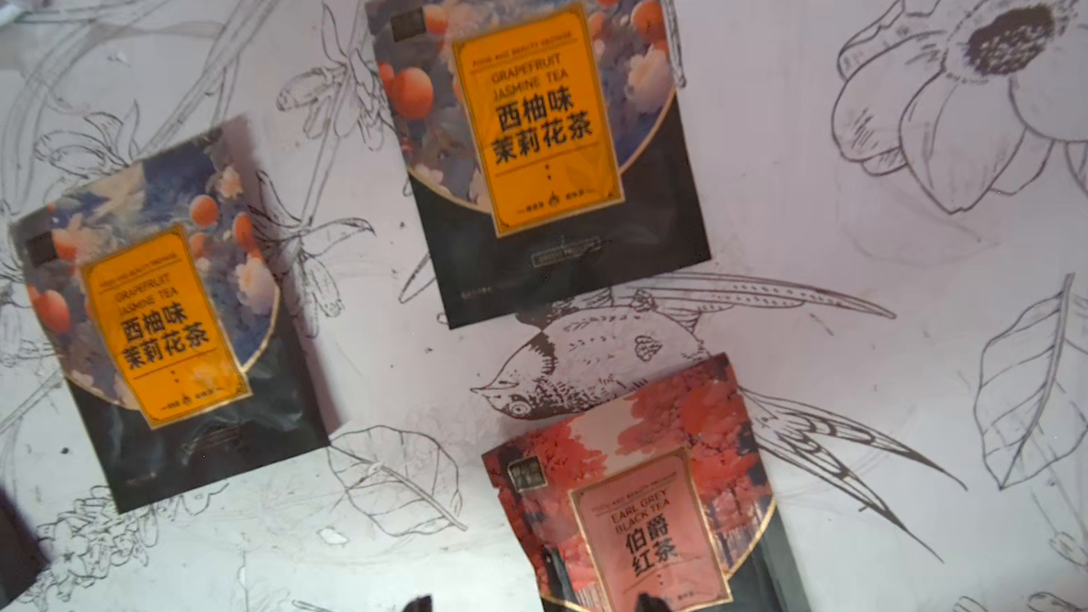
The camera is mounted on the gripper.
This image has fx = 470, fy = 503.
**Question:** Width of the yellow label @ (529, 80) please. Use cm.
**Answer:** 3.8 cm

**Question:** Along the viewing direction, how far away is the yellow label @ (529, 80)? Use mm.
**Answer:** 131 mm

